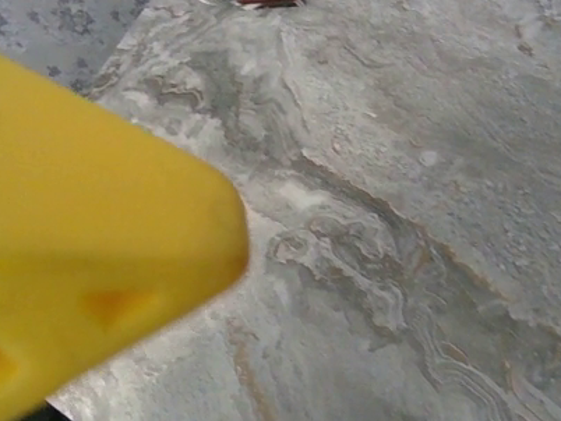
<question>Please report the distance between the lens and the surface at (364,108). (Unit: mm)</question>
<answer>About 362 mm from the camera.</answer>
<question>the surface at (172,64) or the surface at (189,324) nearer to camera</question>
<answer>Pretty sure it's the surface at (189,324).</answer>
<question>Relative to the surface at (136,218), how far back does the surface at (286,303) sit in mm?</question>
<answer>I'd say 273 mm.</answer>
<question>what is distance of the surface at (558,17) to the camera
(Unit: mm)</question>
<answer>The surface at (558,17) sits about 325 mm away.</answer>
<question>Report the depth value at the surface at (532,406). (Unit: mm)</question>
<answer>About 239 mm.</answer>
